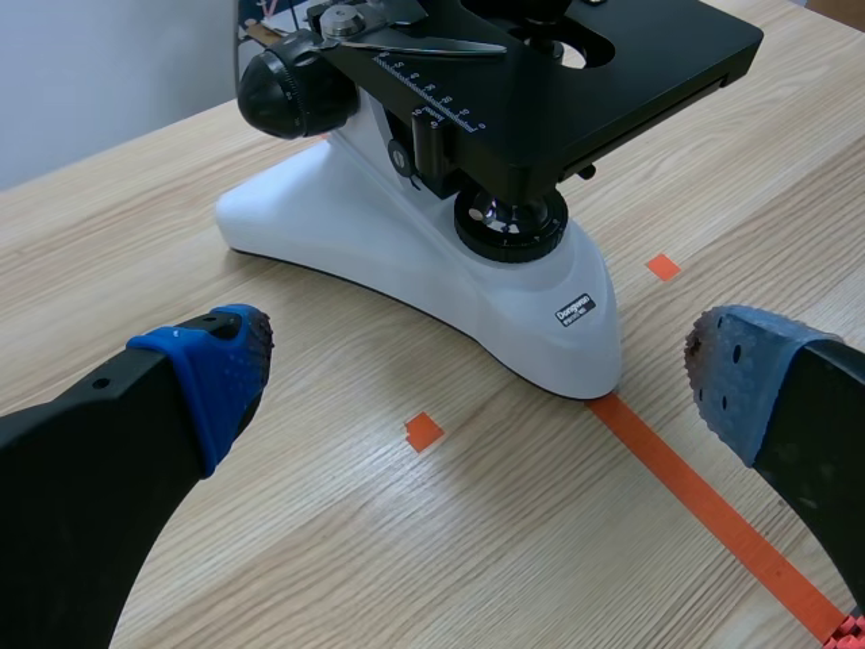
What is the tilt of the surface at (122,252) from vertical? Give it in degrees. Approximately 90°
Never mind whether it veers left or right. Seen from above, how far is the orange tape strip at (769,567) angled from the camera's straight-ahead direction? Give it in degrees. Approximately 35°
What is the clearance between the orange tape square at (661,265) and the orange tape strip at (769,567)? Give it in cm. Approximately 10.9cm
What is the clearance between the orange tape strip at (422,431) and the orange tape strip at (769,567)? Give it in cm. Approximately 9.2cm
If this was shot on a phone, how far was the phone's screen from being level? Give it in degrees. Approximately 34°
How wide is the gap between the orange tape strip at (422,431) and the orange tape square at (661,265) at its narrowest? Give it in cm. Approximately 19.8cm
